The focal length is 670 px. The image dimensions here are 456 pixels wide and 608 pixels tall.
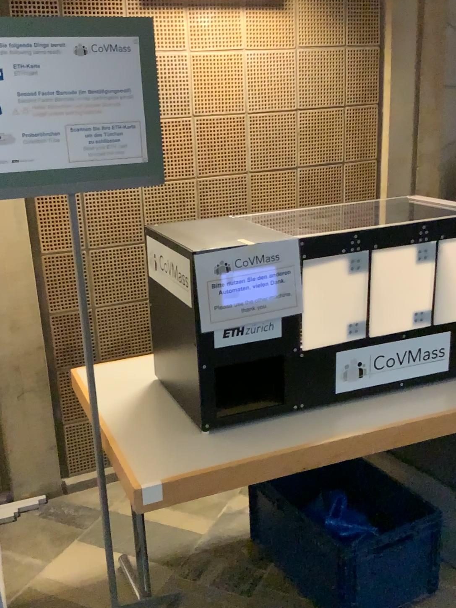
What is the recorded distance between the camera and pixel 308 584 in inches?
87.6

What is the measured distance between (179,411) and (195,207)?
121 centimetres

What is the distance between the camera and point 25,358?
2.72 meters

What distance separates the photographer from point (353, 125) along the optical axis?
3.16 meters

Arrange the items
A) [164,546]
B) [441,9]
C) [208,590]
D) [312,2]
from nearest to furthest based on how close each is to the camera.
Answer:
[208,590], [164,546], [312,2], [441,9]

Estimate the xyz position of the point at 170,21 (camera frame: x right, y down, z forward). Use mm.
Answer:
(-230, -1130, 2684)

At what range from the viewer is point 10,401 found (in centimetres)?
276

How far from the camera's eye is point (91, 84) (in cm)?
161

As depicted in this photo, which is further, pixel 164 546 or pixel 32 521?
pixel 32 521

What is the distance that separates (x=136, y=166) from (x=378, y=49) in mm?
1884

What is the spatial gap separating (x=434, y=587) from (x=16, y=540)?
5.15 ft

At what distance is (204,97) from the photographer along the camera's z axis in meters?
2.82

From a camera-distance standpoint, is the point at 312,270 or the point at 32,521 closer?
the point at 312,270

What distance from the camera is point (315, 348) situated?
1.91 m

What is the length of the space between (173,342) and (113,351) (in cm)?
90

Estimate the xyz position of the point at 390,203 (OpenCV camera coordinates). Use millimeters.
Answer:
(736, -453, 3065)

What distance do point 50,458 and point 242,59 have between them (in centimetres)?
190

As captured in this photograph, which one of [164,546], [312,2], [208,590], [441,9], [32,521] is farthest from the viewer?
[441,9]

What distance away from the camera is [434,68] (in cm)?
325

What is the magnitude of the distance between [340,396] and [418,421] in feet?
0.76

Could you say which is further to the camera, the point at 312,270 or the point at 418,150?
the point at 418,150

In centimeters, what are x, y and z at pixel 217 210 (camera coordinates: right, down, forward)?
(-5, -42, 298)

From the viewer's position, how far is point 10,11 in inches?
94.5
